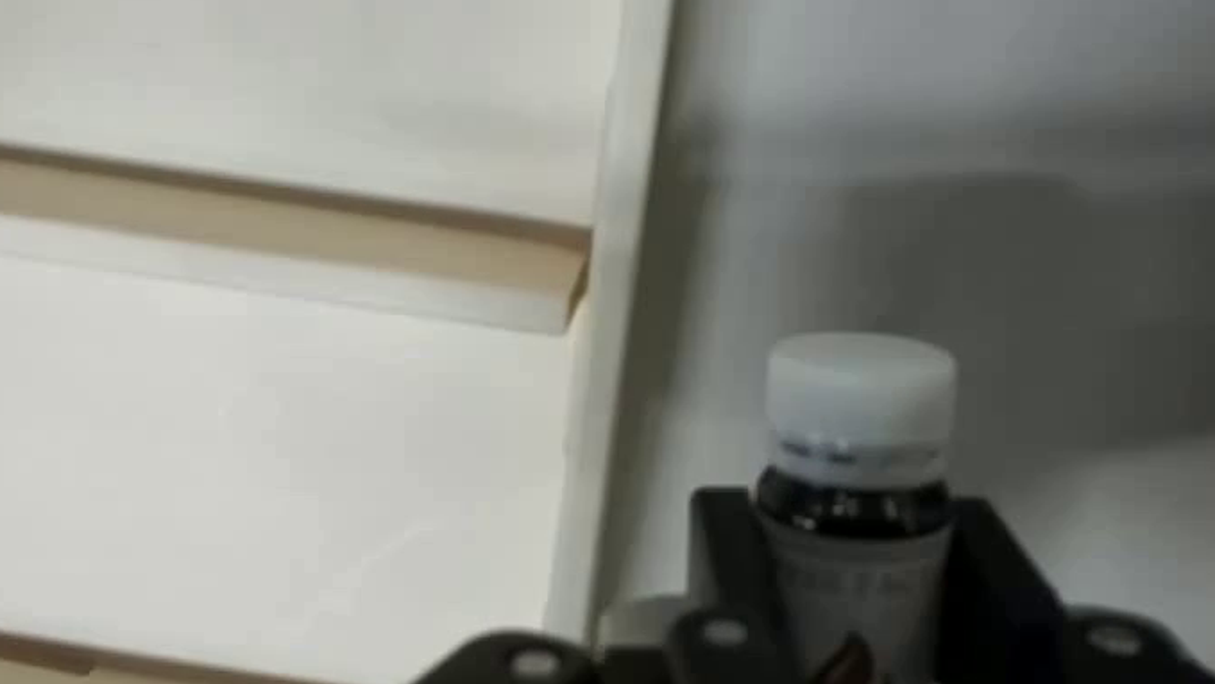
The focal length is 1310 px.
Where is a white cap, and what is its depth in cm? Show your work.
Location: (856, 387)
Edges: (766, 410), (952, 410)
Size in the image = 952 − 766 = 186 px
True size ≈ 2.2 cm
Distance from the camera = focal length × true size / size in the image = 1310 × 2.2 / 186 = 15.5 cm
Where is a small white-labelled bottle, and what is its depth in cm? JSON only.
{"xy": [856, 507], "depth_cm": 15.8}
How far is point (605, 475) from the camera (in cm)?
21.2
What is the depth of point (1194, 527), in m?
0.212
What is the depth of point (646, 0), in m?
0.193
